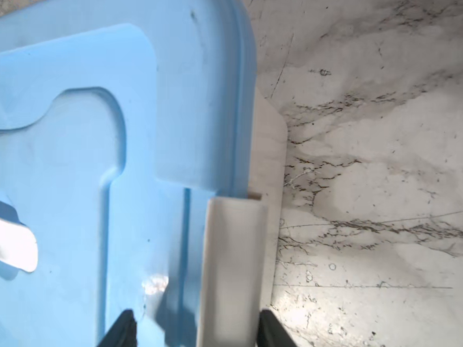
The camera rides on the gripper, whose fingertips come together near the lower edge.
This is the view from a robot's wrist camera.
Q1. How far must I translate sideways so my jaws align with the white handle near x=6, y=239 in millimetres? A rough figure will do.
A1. 113 mm to the left

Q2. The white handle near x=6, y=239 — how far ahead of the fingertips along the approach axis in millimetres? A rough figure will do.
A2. 67 mm

